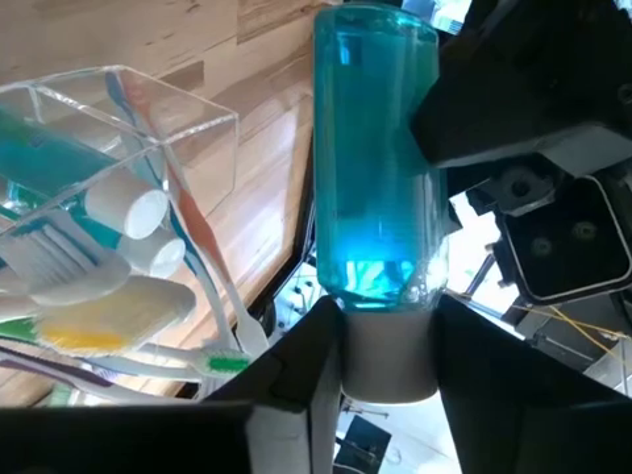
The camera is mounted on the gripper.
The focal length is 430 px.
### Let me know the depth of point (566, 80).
10.5 cm

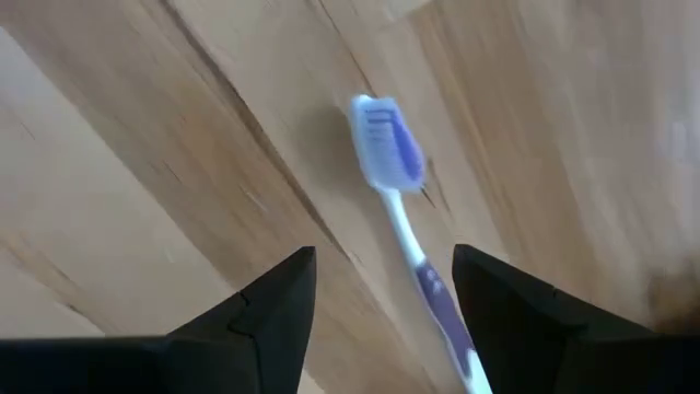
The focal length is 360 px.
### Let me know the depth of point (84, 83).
10.1 cm

